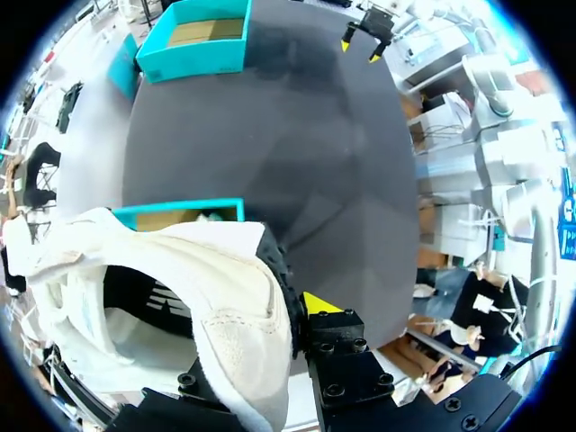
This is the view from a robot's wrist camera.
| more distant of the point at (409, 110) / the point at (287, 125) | point at (409, 110) |
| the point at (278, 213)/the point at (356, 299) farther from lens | point at (356, 299) |
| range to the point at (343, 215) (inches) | 20.5 |
